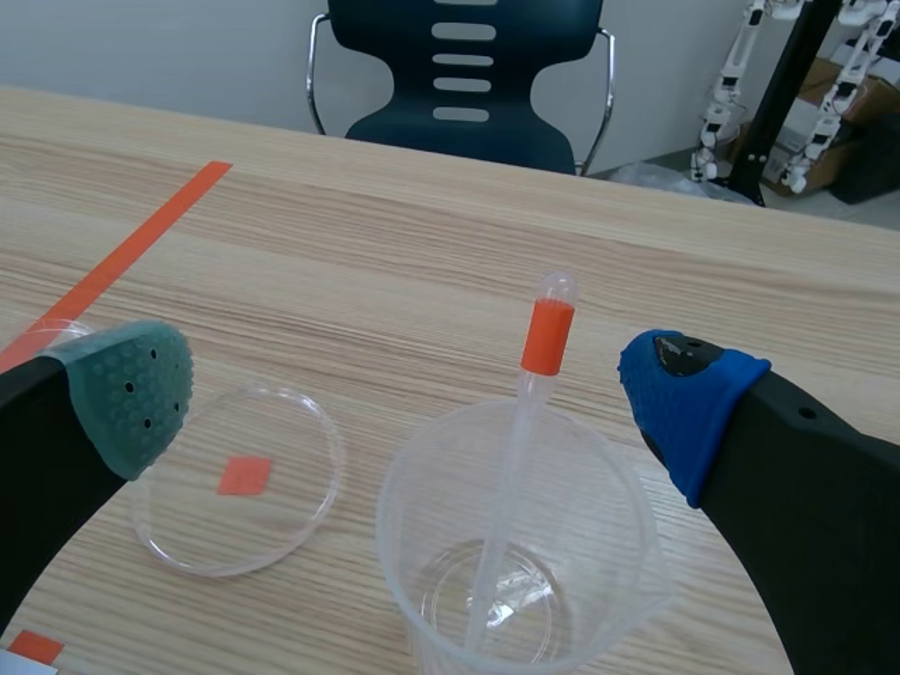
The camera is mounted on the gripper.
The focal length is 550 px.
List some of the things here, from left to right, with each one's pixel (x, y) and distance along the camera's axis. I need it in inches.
- clear petri dish: [18, 342], 12.0 in
- orange tape strip: [41, 648], 8.1 in
- orange tape strip: [96, 281], 13.3 in
- orange tape strip: [242, 476], 10.0 in
- clear petri dish: [249, 474], 10.1 in
- dark blue chair: [464, 72], 39.8 in
- orange tape strip: [547, 335], 6.0 in
- clear plastic bag: [646, 175], 59.1 in
- cardboard box: [875, 99], 57.5 in

